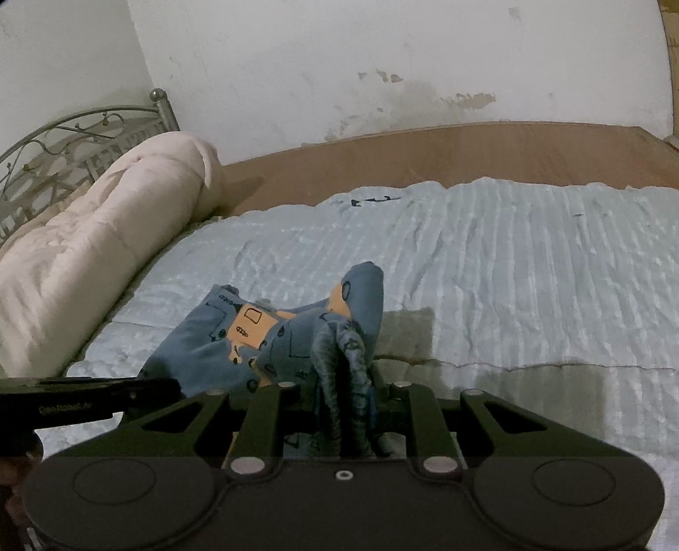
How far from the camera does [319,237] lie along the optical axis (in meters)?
0.441

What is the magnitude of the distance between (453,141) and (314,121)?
2.158 ft

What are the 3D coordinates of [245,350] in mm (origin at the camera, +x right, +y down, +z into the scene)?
(-65, 51, 215)

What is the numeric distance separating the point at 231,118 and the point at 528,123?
1.291 meters

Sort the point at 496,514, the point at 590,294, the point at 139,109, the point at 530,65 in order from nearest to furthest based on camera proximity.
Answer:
the point at 496,514 < the point at 590,294 < the point at 530,65 < the point at 139,109

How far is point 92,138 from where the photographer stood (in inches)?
44.53

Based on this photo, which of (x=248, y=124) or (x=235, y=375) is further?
(x=248, y=124)

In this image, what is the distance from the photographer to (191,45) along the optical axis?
1.199m

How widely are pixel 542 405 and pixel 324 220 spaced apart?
1.267ft

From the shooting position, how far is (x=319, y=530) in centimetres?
3.7

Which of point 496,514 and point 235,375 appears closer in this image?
point 496,514

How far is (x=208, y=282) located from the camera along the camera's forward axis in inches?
17.41

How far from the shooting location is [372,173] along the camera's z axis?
0.779 m

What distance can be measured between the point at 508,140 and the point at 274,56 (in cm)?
98.8

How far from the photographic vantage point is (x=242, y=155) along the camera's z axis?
1.522m

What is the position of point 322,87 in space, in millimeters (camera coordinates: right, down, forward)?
(-70, -756, 1164)

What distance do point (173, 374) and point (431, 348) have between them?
19.0 centimetres

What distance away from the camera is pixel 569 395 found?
0.160 metres

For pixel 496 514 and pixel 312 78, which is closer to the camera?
pixel 496 514

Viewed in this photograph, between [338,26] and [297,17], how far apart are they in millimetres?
181

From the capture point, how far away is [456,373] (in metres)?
0.213

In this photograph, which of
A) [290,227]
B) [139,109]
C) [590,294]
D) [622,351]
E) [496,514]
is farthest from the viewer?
[139,109]

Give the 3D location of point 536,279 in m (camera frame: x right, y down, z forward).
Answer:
(0.171, 0.001, 0.248)
